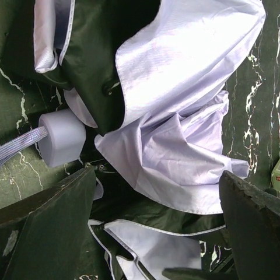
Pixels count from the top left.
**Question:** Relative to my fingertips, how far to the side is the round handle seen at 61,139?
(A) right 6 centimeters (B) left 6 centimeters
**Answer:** (B)

